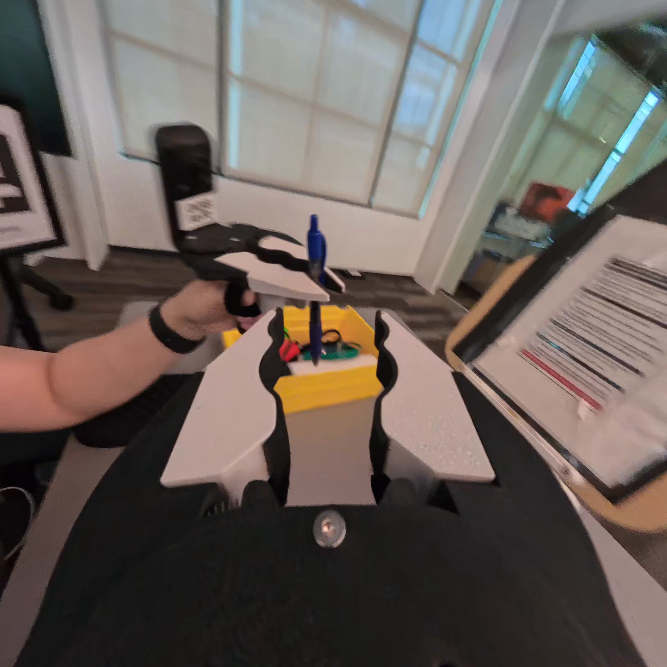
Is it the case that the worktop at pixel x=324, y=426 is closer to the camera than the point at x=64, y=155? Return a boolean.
True
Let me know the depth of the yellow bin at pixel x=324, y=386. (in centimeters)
~48.4 centimeters
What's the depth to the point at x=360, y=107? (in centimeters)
~257.8 centimeters
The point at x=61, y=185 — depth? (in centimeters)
~191.4 centimeters
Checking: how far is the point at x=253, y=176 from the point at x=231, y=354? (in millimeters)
~2956 millimeters
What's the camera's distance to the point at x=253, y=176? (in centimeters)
~257.8 centimeters
